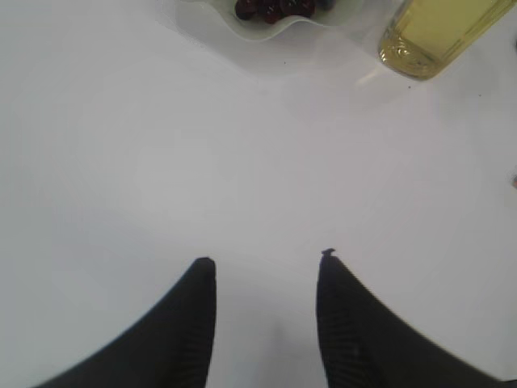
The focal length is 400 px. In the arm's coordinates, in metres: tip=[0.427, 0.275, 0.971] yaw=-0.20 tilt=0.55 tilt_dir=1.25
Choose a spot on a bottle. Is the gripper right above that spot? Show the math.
Bottle: at (430, 31)
Going straight down, the gripper lands at: (242, 265)
Offset right in the picture ≈ 0.142 m
Offset up in the picture ≈ 0.183 m
Picture right, in the arm's axes = (cos(yaw), sin(yaw)) = (cos(-0.20), sin(-0.20)) = (0.980, -0.199)
Picture up, in the arm's axes = (-sin(yaw), cos(yaw)) = (0.199, 0.980)
Move = offset right * picture right + offset up * picture up = 0.142 * (0.980, -0.199) + 0.183 * (0.199, 0.980) = (0.176, 0.151) m
Goal = tip + move = (0.427, 0.275) + (0.176, 0.151) = (0.603, 0.426) m
Length of the move = sqrt(0.176^2 + 0.151^2) = 0.232 m
Lined up (within 0.02 m)? 0.232 >= 0.02, so no
